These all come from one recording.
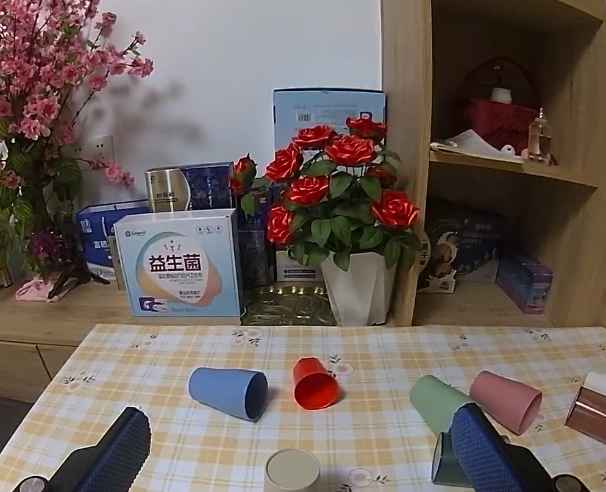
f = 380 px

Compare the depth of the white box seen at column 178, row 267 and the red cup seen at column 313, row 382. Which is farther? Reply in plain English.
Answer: The white box is further.
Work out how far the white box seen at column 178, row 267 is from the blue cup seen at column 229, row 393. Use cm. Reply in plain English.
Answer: About 39.9 centimetres, straight-line.
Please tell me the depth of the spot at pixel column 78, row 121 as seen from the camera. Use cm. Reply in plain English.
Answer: The depth is 97.9 centimetres.
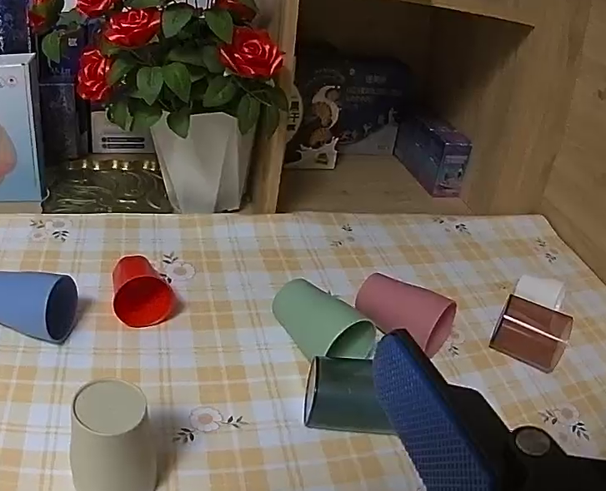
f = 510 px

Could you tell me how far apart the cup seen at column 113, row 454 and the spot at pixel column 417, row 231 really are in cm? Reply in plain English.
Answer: They're about 61.3 centimetres apart.
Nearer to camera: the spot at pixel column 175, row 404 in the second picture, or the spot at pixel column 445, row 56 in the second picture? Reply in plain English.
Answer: The spot at pixel column 175, row 404 in the second picture is the nearer one.
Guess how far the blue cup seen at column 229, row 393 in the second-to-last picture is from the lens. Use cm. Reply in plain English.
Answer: Roughly 48.4 centimetres.
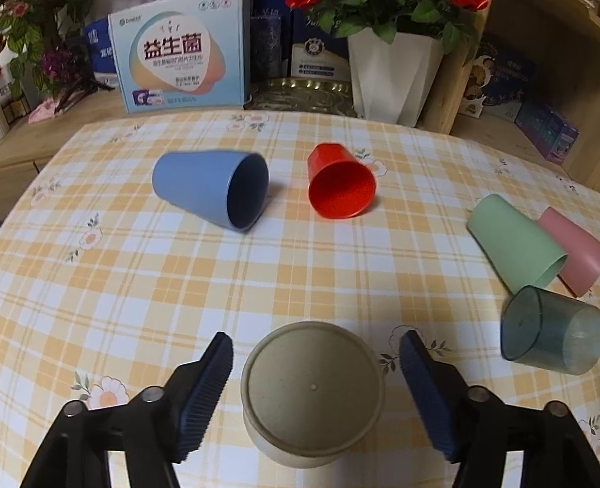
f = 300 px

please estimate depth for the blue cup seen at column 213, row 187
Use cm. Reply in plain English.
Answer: Somewhere near 23.8 centimetres.
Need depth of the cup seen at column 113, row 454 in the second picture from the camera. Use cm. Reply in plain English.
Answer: Looks like 32.0 centimetres.
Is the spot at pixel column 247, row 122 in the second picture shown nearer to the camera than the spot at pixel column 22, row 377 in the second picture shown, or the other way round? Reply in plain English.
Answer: I'd say the spot at pixel column 22, row 377 in the second picture shown.
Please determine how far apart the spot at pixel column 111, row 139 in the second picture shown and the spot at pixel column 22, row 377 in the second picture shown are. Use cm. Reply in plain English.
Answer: Looks like 59.6 centimetres.
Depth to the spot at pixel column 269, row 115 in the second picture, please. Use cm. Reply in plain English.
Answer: Estimated at 65.0 centimetres.
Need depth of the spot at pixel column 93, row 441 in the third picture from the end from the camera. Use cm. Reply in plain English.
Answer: Roughly 43.8 centimetres from the viewpoint.
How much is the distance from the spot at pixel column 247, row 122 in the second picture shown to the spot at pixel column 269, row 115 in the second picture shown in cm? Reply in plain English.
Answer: I'd say 3.2 centimetres.
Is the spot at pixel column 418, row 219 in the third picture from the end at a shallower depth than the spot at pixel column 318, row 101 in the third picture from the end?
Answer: yes
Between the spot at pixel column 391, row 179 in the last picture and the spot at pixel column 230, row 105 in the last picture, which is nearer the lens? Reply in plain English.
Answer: Going with the spot at pixel column 391, row 179 in the last picture.
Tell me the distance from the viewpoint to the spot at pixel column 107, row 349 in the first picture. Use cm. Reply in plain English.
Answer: That's 66.4 centimetres.
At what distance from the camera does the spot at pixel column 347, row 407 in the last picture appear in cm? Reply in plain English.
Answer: Maybe 9.4 centimetres.
